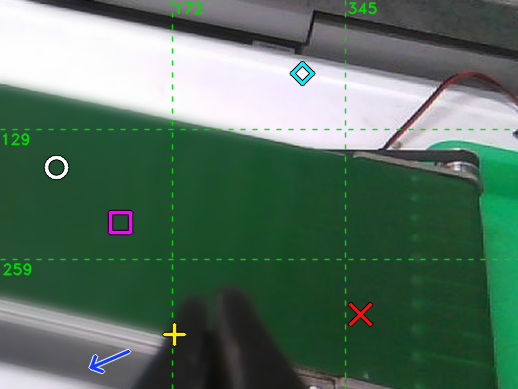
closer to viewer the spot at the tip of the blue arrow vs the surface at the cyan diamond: the spot at the tip of the blue arrow
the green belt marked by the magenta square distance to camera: 35.2 cm
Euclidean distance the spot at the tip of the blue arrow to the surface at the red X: 14.3 cm
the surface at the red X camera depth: 33.3 cm
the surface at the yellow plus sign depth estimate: 9.7 cm
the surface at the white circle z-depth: 37.2 cm
